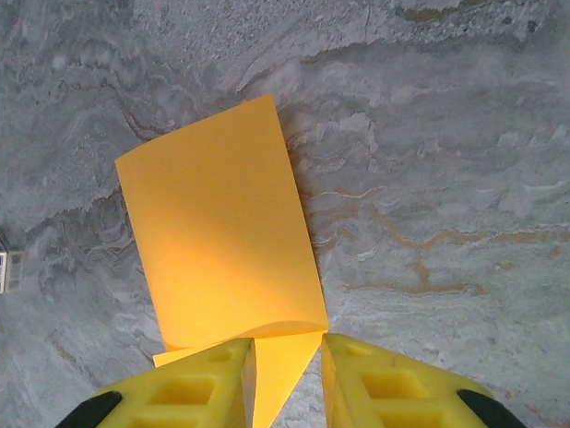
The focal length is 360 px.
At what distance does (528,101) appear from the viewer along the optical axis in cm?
9.9

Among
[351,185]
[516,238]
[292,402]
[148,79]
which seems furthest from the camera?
[148,79]

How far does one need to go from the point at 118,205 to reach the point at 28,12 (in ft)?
0.916

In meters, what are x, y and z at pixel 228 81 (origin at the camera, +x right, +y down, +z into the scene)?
(-0.028, -0.066, 0.179)

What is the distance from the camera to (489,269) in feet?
0.349

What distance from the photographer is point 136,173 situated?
18.0 cm

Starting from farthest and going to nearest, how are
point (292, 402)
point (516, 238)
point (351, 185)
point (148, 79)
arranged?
point (148, 79) > point (292, 402) > point (351, 185) > point (516, 238)

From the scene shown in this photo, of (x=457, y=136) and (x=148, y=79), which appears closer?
(x=457, y=136)

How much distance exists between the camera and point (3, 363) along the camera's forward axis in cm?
48.1

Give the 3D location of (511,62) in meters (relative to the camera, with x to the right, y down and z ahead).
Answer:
(0.065, -0.043, 0.102)

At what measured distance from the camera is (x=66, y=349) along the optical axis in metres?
0.329

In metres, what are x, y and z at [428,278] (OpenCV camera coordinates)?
(0.047, 0.021, 0.118)

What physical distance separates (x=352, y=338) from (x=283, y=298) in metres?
0.069

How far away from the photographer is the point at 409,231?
0.400ft

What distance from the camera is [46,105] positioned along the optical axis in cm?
34.7

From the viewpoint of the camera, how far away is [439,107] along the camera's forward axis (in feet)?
0.376

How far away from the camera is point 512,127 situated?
0.335 ft

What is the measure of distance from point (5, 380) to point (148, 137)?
18.36 inches

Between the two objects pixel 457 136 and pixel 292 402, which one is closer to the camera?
pixel 457 136

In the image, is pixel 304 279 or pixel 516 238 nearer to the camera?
pixel 516 238

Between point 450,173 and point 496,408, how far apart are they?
73 millimetres

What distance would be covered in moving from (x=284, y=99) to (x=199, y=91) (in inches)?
2.41

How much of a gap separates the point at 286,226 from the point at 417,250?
54 mm
